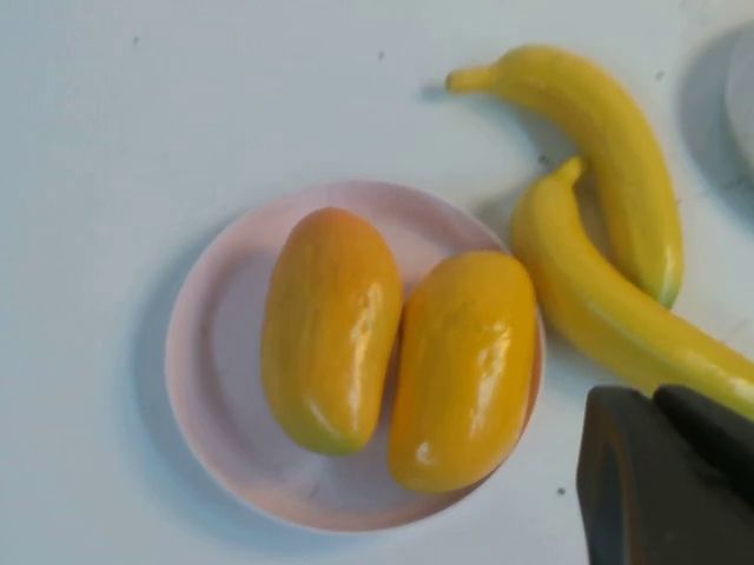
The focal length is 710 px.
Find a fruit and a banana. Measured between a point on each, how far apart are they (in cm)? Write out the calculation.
Fruit: at (333, 305), depth ≈ 31.4 cm
Banana: at (550, 81), depth ≈ 41.7 cm
Gap across the image ≈ 17.6 cm
Depth gap = 41.7 - 31.4 = 10.3 cm
Straight-line distance = sqrt(gap across the image^2 + depth gap^2) = sqrt(17.6^2 + 10.3^2) = 20.4 cm
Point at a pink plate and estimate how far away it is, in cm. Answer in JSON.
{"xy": [299, 487], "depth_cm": 33.8}
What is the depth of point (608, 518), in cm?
7.6
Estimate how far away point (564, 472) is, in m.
0.351
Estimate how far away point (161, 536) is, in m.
0.329
